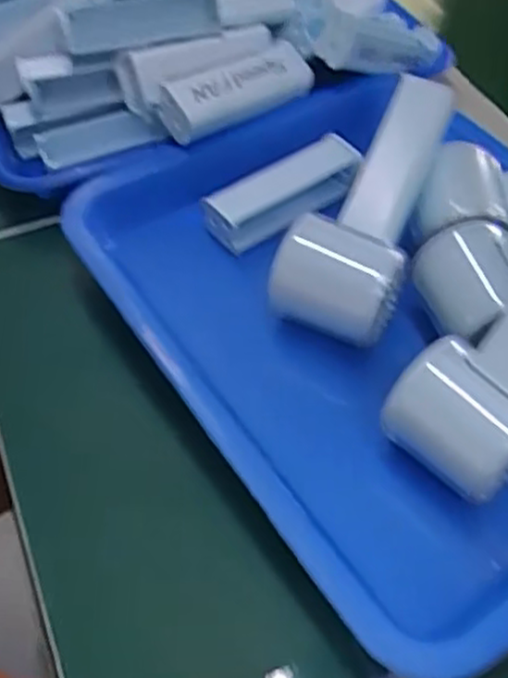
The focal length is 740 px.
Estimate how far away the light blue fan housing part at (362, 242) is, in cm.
40.6
